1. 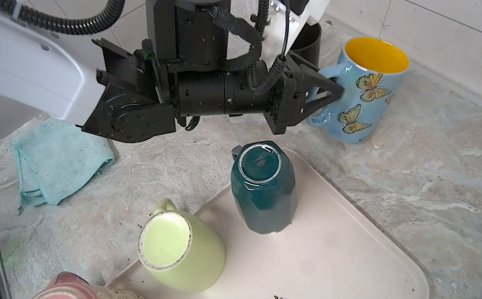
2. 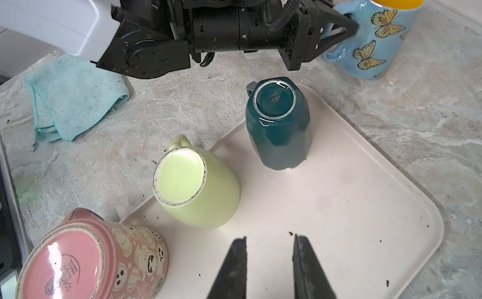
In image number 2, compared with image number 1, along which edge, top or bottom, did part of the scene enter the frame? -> bottom
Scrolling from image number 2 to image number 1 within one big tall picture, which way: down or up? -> up
